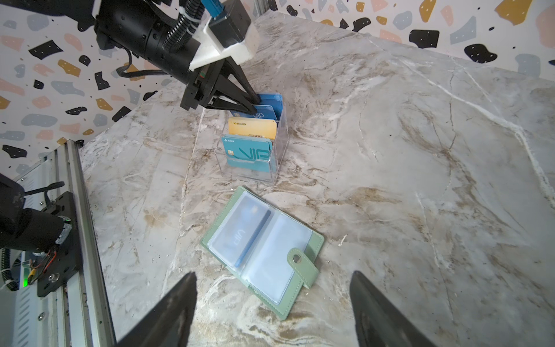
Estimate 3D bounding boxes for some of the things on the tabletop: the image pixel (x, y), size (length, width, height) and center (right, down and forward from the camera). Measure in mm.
green card wallet: [273, 254], [161, 101, 28], [-24, 89, 268] mm

